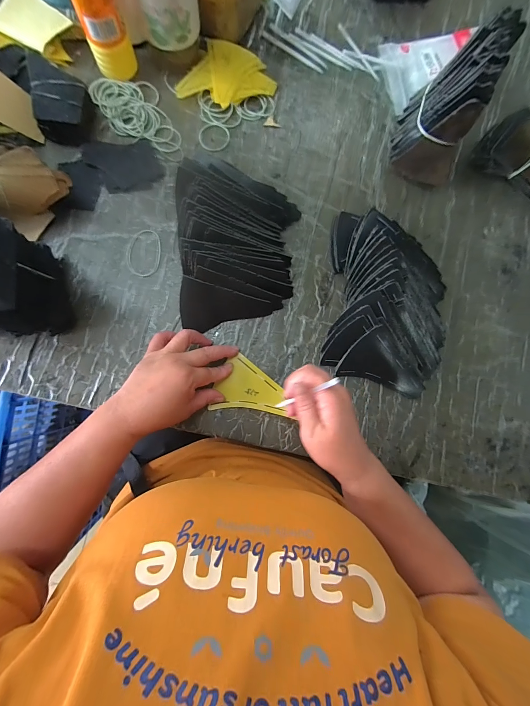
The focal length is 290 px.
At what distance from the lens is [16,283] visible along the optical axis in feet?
0.954

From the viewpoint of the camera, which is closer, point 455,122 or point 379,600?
point 379,600

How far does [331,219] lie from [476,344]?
29.2 centimetres

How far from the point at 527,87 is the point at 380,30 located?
10.31 inches

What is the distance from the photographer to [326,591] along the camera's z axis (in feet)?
0.657

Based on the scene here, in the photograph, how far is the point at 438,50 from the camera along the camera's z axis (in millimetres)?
447

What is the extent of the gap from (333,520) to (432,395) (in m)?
0.261

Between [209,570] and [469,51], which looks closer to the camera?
[209,570]

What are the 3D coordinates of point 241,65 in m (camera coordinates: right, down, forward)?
(-0.035, -0.435, 0.433)

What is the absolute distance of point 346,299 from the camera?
0.421 meters

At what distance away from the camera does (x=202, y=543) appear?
212 millimetres

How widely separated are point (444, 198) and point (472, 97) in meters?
0.145

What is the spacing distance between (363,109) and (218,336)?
431mm

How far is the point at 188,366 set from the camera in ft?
1.099

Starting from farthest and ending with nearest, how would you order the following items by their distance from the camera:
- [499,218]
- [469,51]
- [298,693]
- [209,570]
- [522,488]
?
[499,218], [522,488], [469,51], [209,570], [298,693]

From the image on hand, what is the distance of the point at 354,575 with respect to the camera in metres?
0.214

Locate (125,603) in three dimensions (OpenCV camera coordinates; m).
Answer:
(-0.085, 0.153, 0.174)

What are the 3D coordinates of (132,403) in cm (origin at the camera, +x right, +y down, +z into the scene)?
(-14.3, 5.4, 31.0)

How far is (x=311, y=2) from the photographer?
0.463m

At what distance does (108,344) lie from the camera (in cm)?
38.3

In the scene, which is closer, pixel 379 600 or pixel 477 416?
pixel 379 600

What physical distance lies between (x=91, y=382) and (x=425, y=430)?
1.523 feet

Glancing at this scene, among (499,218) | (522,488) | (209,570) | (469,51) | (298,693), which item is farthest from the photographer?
(499,218)
